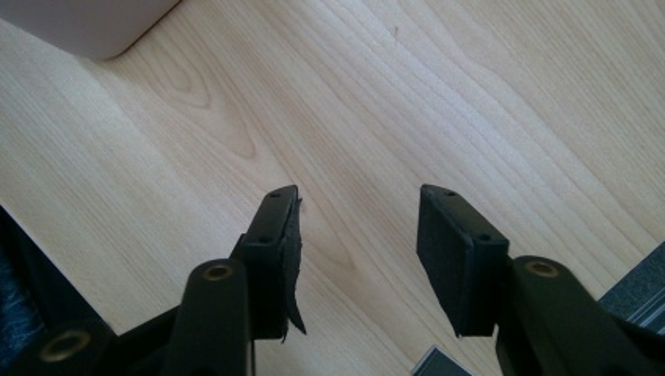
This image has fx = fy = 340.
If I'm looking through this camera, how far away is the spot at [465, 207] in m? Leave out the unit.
0.087

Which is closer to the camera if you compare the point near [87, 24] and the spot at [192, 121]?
point near [87, 24]

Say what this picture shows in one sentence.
The picture shows a black gripper's two jaws above a mostly bare, light wood-grain tabletop, with a few objects partly visible around the edges.

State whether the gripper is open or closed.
The gripper is open.

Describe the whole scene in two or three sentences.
A black two-fingered gripper reaches in from the bottom of the view over a light wood-grain surface. A pale object with a rounded corner is partly visible at the top left, and dark blue fabric shows at the lower left edge. Dark grey items are partly visible at the bottom and lower right, and nothing is held between the fingers.

